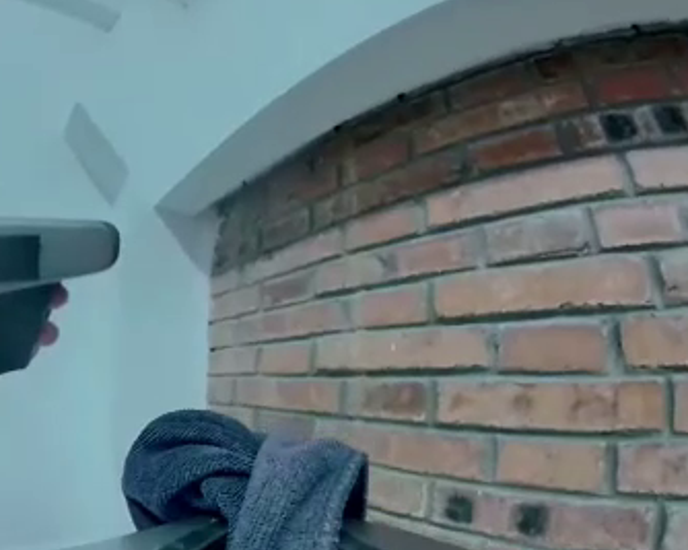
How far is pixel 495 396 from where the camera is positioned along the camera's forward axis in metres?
0.301

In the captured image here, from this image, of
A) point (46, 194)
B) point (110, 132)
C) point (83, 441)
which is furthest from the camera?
point (110, 132)

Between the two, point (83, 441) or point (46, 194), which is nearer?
point (83, 441)

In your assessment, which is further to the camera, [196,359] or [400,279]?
[196,359]

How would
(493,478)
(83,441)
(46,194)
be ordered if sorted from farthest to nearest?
(46,194), (83,441), (493,478)

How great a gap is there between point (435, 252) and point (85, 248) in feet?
1.165

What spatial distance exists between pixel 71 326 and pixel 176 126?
42.8cm

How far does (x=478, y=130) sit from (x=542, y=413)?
33.1 centimetres

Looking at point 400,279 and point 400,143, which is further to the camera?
point 400,143

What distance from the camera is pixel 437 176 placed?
1.362 feet

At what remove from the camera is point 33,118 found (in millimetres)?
476

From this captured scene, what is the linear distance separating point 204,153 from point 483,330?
490 mm

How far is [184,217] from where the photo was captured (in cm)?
64.7

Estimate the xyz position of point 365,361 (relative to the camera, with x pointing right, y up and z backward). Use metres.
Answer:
(0.030, -0.108, -0.392)

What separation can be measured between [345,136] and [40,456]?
0.729 metres

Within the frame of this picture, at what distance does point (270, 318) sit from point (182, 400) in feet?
0.846

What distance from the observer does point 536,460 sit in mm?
257

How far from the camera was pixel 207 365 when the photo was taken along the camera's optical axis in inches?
23.03

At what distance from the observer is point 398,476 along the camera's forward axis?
0.319 m

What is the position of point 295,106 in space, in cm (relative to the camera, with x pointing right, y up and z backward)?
(-5.8, 23.8, -43.2)

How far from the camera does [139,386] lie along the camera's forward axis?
1.520ft

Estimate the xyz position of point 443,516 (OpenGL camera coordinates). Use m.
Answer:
(0.125, -0.250, -0.277)

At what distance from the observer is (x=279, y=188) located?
593 millimetres
